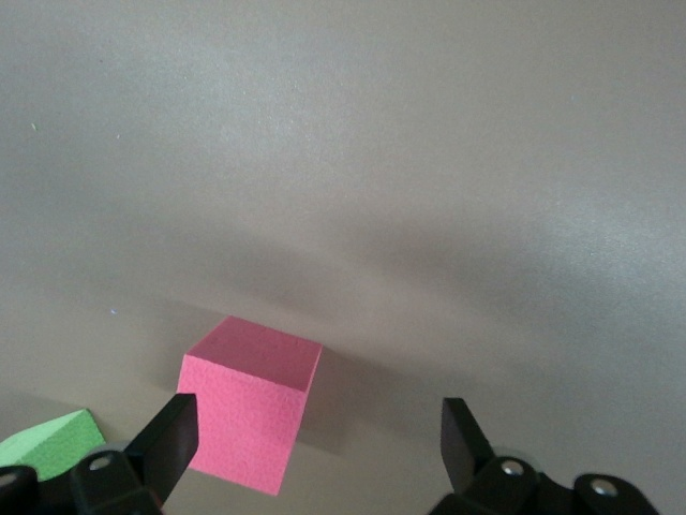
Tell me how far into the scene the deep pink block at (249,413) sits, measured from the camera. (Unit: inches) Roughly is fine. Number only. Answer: 8
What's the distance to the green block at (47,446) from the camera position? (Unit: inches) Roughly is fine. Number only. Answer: 9
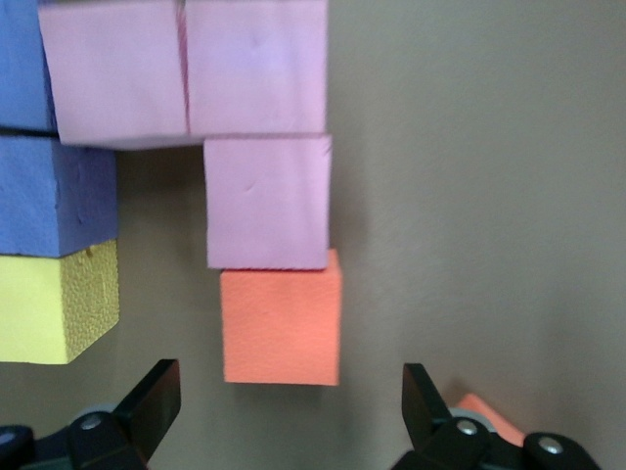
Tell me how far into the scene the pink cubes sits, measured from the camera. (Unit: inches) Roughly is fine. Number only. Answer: 7
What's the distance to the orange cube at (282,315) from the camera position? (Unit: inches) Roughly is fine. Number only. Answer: 7
